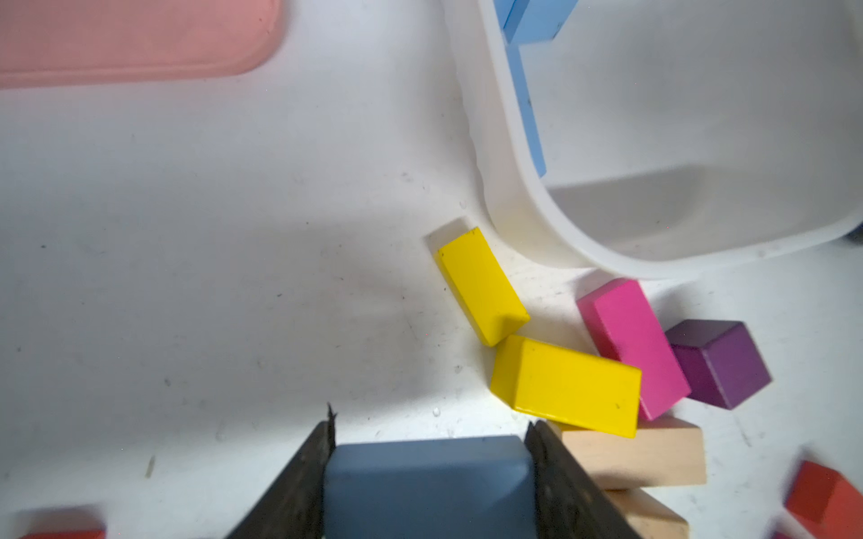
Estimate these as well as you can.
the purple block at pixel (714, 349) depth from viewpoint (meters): 0.140
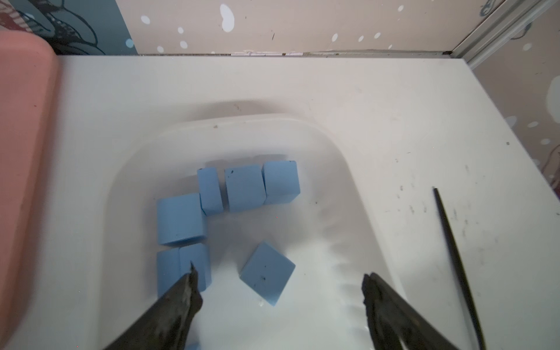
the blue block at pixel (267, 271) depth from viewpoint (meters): 0.142
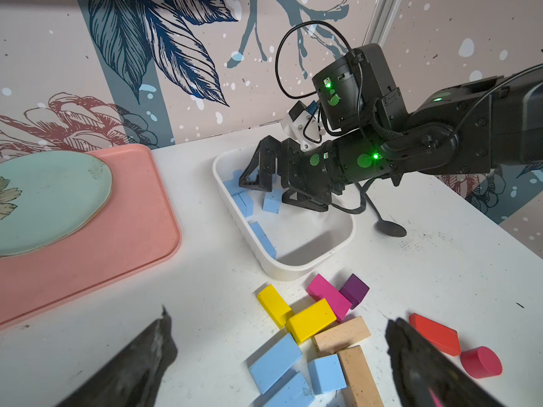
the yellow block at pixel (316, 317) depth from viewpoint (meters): 0.292
